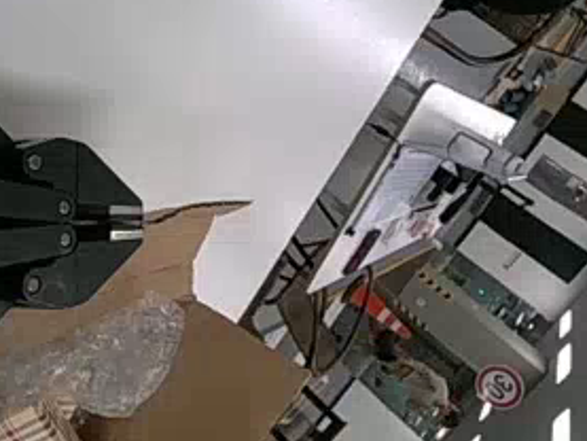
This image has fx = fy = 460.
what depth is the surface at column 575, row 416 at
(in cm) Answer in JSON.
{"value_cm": 472.0}
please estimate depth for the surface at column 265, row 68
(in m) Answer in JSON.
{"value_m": 0.360}
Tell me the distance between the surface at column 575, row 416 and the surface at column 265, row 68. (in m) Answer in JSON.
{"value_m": 5.795}
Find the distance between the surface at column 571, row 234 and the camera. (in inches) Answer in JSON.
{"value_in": 332.5}
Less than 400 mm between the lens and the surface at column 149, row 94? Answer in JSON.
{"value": true}
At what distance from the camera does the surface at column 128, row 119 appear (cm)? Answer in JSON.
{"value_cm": 30.2}
